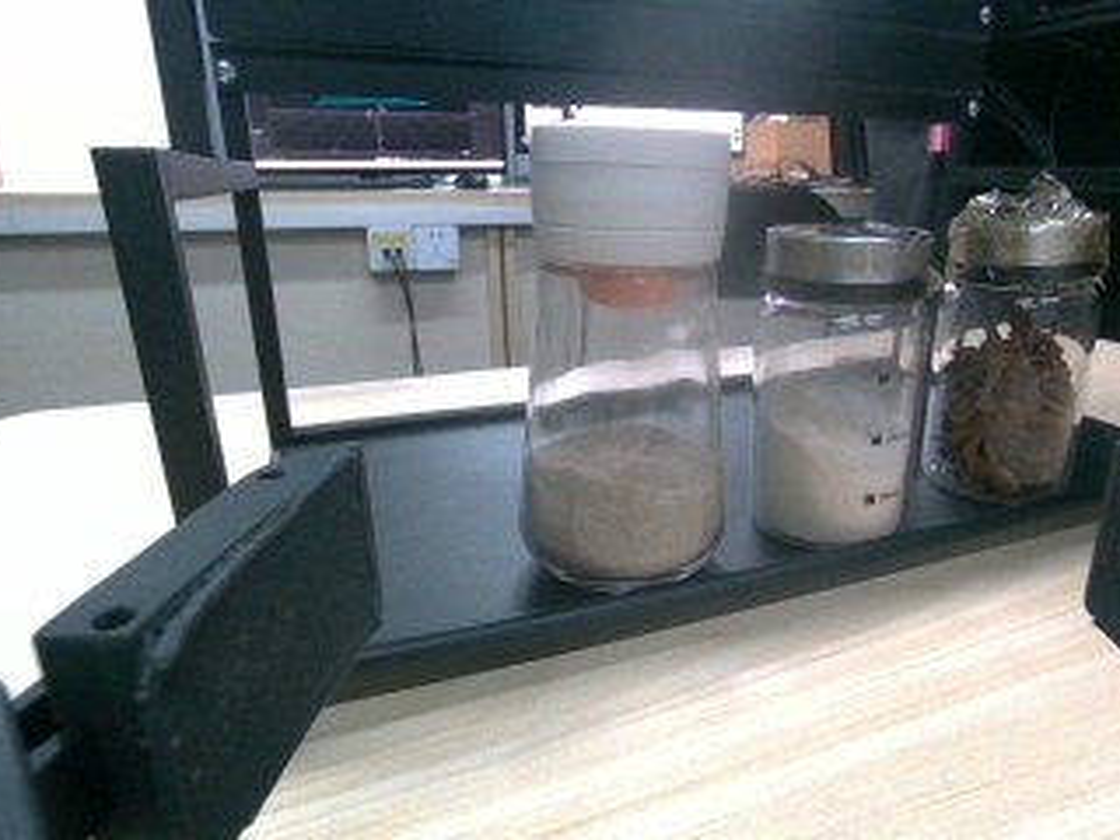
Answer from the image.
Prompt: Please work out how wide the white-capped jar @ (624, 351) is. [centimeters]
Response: Roughly 5.7cm

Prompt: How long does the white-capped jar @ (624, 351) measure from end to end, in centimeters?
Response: Roughly 13.8cm

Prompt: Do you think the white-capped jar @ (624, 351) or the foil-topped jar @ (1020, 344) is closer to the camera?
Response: The white-capped jar

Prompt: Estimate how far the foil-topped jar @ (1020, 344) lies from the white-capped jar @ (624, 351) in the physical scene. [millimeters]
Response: Roughly 193mm

